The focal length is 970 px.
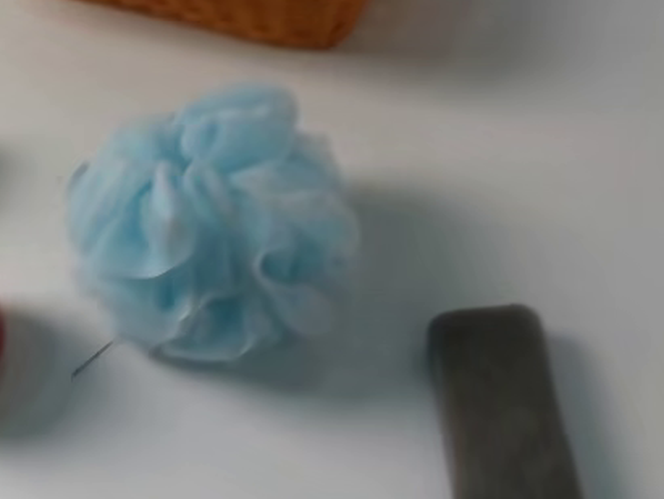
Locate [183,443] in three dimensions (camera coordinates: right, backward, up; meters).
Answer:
(-0.069, -0.455, -0.090)

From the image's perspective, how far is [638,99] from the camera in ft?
1.793

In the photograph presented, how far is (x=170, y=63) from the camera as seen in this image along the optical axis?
22.84 inches

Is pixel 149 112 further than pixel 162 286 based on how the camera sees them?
Yes

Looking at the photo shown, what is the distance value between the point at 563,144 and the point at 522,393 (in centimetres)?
16.4

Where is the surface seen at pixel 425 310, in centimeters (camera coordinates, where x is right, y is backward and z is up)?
(4.6, -48.4, -3.0)

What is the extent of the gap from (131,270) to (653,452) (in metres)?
0.242

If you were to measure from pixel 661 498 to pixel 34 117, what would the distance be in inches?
15.29

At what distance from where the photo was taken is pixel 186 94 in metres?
0.567

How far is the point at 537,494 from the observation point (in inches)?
16.01

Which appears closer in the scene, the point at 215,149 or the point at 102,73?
the point at 215,149

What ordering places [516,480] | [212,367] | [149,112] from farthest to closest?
[149,112]
[212,367]
[516,480]

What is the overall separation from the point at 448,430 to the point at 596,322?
102 millimetres

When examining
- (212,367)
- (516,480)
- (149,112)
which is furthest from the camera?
(149,112)

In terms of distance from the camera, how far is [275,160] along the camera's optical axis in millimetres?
430

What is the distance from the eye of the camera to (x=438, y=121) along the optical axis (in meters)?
0.546

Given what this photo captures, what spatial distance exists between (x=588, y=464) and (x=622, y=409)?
0.032 meters

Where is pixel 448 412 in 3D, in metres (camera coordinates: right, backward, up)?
(0.050, -0.428, -0.071)

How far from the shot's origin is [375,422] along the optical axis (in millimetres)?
454

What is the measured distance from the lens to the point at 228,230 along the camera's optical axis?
40.5 centimetres

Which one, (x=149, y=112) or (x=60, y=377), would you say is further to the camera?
(x=149, y=112)

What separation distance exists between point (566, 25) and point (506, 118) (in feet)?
0.264

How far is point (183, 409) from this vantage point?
1.520 ft
